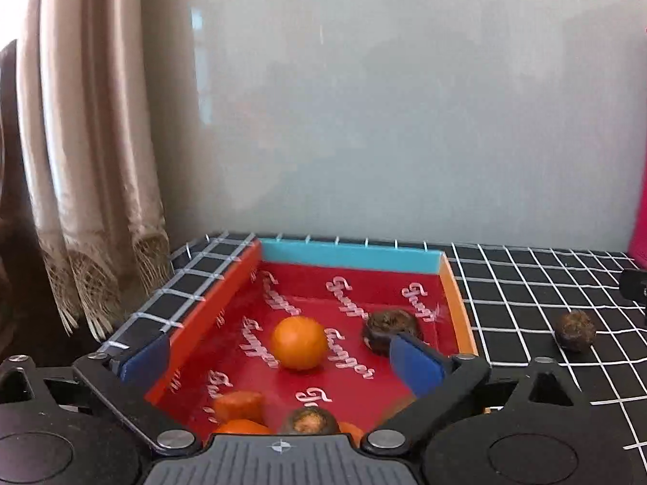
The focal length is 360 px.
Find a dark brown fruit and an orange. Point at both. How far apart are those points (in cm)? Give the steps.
Dark brown fruit: at (574, 330), depth ≈ 22.5 cm
Orange: at (299, 339), depth ≈ 24.1 cm
Gap across the image ≈ 23.9 cm
Depth gap = 24.1 − 22.5 = 1.6 cm
Straight-line distance = √(gap across the image² + depth gap²) = √(23.9² + 1.6²) = 24.0 cm
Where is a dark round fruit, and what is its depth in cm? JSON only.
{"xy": [381, 326], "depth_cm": 25.1}
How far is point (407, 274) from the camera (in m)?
0.31
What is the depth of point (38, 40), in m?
0.36
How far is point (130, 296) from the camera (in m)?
0.54
